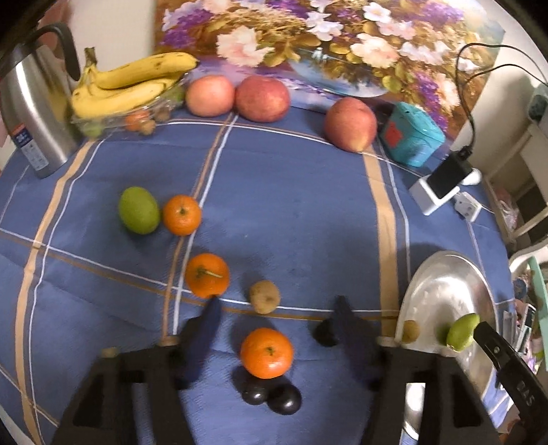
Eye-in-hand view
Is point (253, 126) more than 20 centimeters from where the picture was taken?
Yes
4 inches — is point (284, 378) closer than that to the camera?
No
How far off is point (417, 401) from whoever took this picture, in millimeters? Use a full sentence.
From where the picture was taken, point (417, 401) is about 136 millimeters away.
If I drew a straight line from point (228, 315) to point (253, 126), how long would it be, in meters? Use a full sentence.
The vector from point (228, 315) to point (253, 126) has a length of 0.244 meters.
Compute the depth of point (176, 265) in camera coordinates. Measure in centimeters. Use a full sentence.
From where the picture was taken, point (176, 265) is about 17.9 centimeters away.
